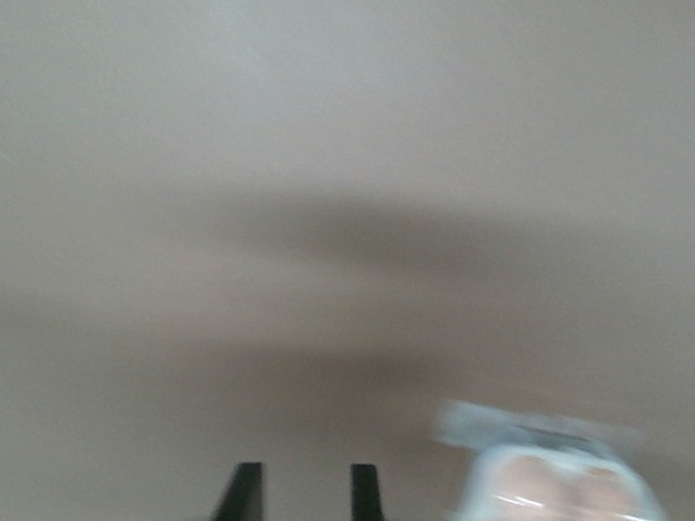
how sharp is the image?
very blurry, and a bit dim
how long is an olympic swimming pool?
50 metres
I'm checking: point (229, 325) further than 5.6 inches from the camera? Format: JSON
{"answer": true}
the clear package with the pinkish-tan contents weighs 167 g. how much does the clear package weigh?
the clear package weighs 167 g.
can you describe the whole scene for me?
most of the view is a plain greyish-beige surface with soft, dark shadows running across the middle. two dark gripper fingers poke in from the bottom edge, and to their right is a shiny, clear-looking package with rounded pinkish-tan contents. it's cut off by the bottom of the frame.
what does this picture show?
a blurry close view of a plain greyish-beige surface with soft shadows, two dark gripper tips at the bottom edge and a shiny clear package holding something pinkish-tan in the lower right.
